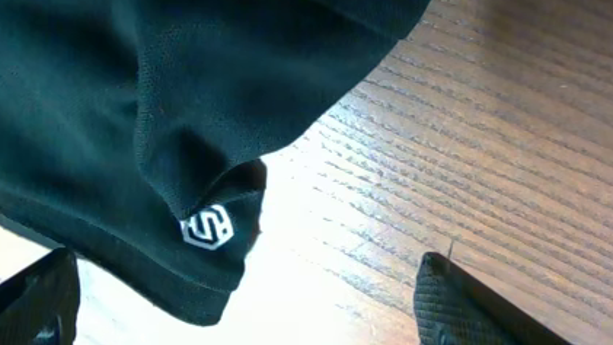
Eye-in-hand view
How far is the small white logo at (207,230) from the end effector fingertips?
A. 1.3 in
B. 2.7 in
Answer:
B
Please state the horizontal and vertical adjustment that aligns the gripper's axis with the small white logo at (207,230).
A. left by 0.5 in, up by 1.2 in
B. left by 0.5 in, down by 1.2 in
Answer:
B
